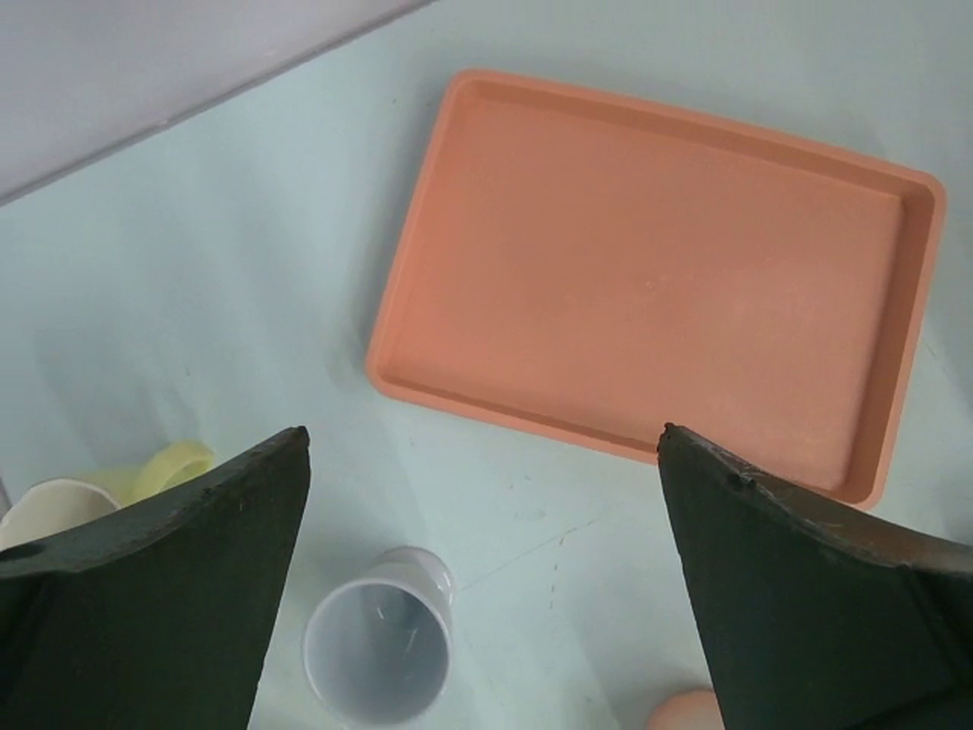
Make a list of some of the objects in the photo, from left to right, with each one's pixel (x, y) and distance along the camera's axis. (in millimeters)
1. yellow mug: [178, 463], 336 mm
2. gray cup: [377, 650], 379 mm
3. orange tray: [584, 266], 407 mm

